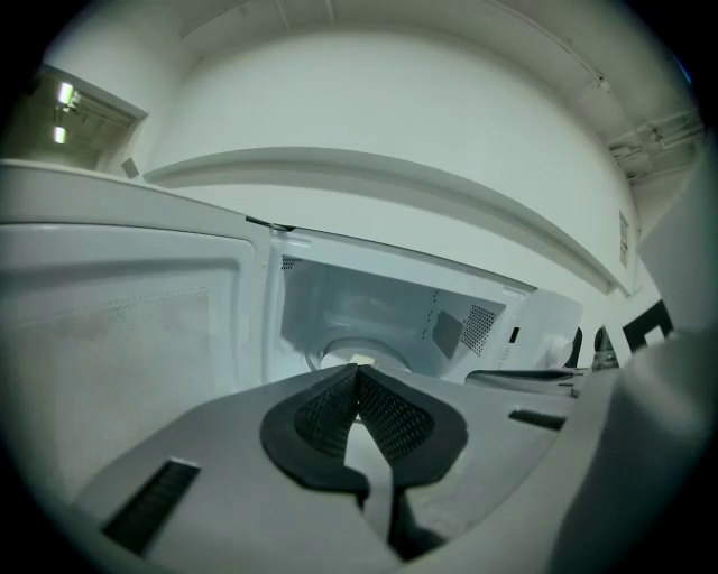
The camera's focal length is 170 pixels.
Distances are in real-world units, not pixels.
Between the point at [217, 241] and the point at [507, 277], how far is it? Approximately 29.3 centimetres.
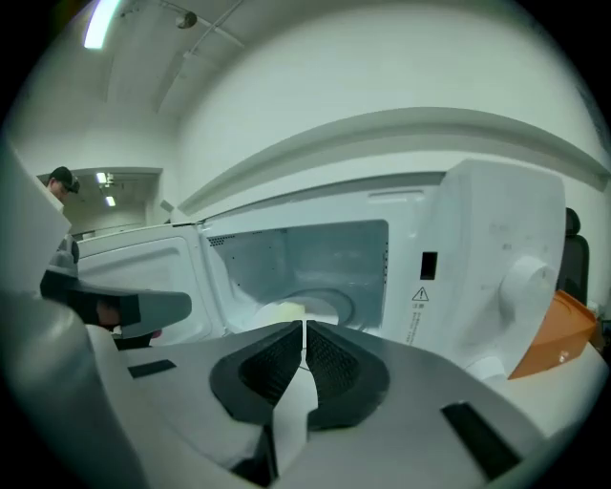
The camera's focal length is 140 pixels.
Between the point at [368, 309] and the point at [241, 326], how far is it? Approximately 25.8 centimetres.
